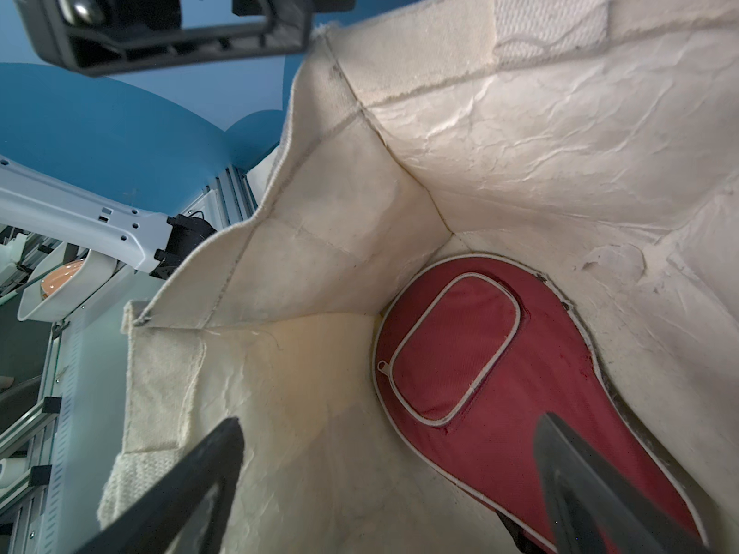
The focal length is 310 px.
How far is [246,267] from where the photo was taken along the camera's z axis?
6.44 inches

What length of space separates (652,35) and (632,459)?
0.262 metres

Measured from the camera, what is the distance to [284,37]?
116 millimetres

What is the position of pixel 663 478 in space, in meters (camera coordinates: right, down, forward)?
(0.217, 0.139, 0.229)

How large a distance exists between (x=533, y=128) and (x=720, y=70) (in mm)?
65

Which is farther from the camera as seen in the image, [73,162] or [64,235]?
[73,162]

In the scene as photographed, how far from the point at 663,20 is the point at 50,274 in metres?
1.183

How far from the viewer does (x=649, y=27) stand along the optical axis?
0.110m

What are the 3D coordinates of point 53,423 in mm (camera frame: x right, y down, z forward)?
(-635, 274, 648)

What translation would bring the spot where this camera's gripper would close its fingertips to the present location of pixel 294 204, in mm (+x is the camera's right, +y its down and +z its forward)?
(-42, -83, 67)

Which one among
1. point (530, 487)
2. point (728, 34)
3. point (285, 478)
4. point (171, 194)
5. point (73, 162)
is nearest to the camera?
point (728, 34)

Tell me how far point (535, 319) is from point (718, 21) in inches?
9.00

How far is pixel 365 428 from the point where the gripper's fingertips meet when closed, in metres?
0.229

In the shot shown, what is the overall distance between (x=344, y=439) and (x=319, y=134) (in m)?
0.238

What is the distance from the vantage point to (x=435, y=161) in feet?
0.600

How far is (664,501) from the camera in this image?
0.224 meters

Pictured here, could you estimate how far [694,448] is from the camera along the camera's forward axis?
222mm

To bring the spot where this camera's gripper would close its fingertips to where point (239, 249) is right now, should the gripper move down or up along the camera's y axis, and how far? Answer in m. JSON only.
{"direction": "up", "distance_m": 0.060}

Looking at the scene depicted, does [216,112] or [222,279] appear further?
[216,112]

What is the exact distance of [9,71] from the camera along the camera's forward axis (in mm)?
496

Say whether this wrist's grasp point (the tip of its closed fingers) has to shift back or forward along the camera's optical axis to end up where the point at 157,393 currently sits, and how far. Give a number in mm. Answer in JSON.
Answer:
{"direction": "forward", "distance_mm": 57}

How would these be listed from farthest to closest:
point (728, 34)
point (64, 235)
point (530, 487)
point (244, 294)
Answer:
point (64, 235) → point (530, 487) → point (244, 294) → point (728, 34)

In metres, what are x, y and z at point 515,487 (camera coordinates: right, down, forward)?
(0.122, 0.163, 0.262)

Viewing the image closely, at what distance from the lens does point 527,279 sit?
310 millimetres

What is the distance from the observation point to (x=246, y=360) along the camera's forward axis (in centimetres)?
19.0

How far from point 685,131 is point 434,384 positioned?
0.254 meters

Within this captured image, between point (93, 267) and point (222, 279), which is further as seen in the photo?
point (93, 267)
